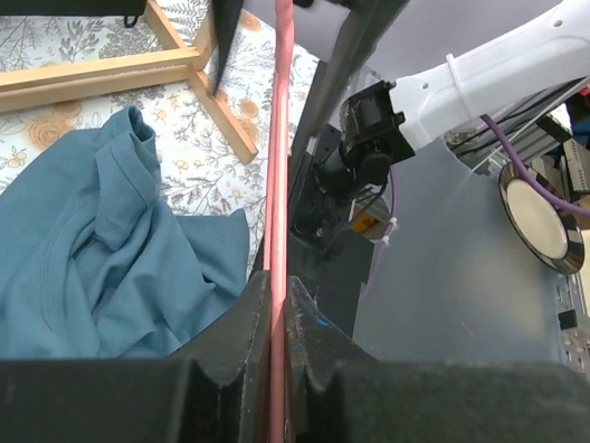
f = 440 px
Query: Tell which is farther away: the point at <100, 0> or the point at <513, 369>.
Result: The point at <100, 0>
Query: How long would a straight line from the point at <100, 0> to the point at <352, 73> be (millimeters)?
Result: 393 mm
Query: Is the camera closer to the point at <352, 73> than to the point at <169, 125>?
Result: Yes
Query: If you measured straight from the point at <169, 125> to the point at <395, 283> with a ruler, what would you get (millimeters)?
Result: 336 mm
